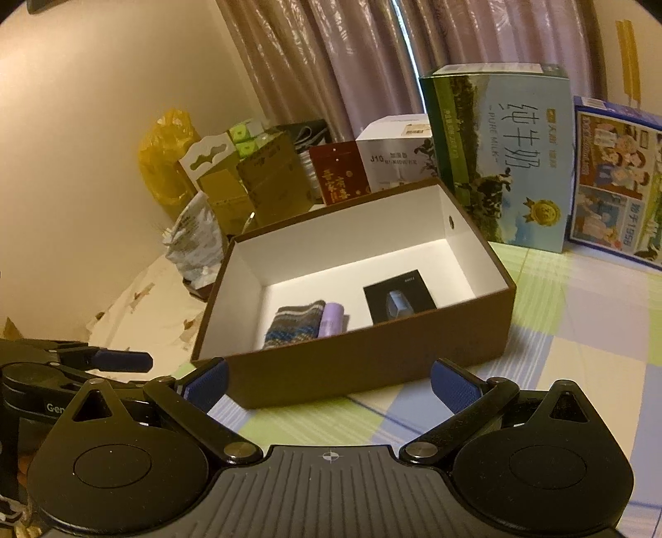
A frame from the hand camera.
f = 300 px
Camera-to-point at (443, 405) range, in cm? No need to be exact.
31
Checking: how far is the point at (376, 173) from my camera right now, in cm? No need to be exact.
49
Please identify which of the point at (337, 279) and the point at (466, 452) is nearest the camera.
point at (466, 452)
